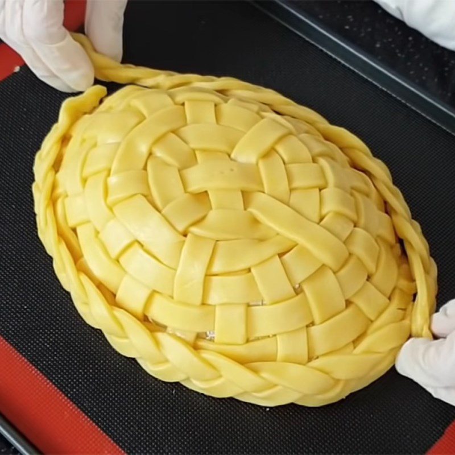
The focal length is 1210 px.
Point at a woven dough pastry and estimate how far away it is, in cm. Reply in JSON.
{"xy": [229, 237], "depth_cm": 62.9}
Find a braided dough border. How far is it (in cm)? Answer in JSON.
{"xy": [206, 361], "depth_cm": 63.2}
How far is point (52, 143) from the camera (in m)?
0.703
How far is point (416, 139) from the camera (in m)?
0.771
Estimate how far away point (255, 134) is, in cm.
65.9
